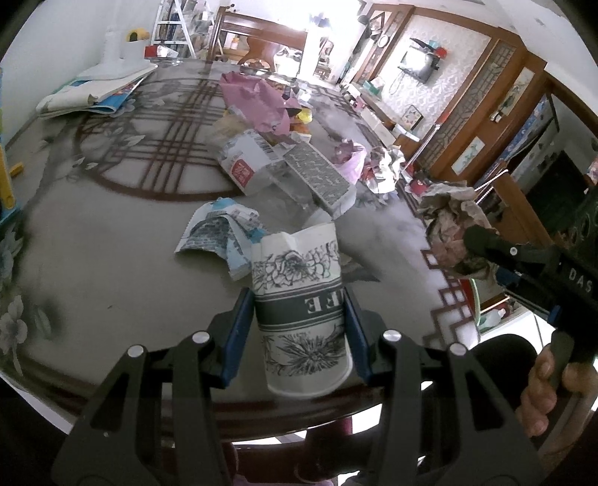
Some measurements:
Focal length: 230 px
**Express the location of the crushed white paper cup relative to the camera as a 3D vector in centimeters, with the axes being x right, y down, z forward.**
(0.1, 2.9, 9.9)

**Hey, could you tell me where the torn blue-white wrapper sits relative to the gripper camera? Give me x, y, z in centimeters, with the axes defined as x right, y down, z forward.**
(-6.4, -0.5, 18.6)

